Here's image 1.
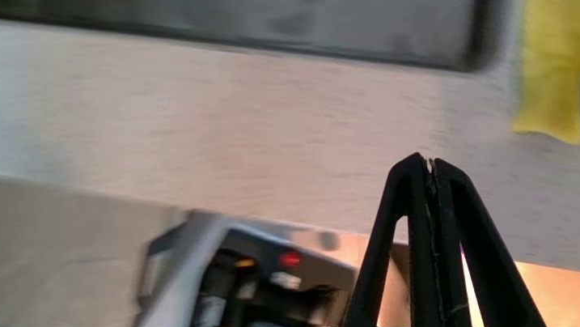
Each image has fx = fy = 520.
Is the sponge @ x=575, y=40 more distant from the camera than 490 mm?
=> No
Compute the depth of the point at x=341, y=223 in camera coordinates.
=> 312 mm
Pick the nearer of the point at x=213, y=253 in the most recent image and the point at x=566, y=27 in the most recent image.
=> The point at x=566, y=27 in the most recent image
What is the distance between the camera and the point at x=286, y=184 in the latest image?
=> 319 mm
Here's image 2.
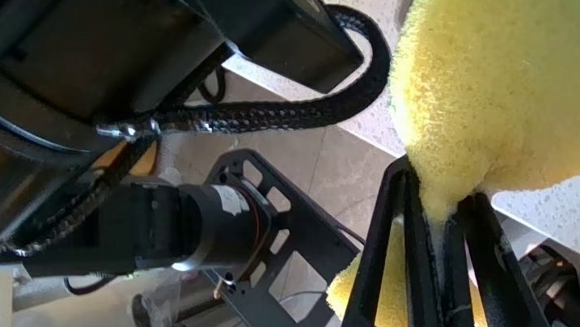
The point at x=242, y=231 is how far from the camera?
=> 544 mm
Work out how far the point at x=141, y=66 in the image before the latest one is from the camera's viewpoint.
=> 338 mm
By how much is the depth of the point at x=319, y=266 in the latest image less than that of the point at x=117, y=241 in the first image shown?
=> 832 mm
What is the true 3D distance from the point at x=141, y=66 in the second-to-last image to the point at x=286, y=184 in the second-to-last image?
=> 113 mm
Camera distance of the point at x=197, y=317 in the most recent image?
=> 1911 mm
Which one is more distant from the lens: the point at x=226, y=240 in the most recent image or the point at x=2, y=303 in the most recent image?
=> The point at x=2, y=303 in the most recent image
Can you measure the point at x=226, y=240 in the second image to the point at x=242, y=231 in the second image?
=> 21 mm
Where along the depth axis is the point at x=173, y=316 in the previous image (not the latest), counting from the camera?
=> 1187 mm
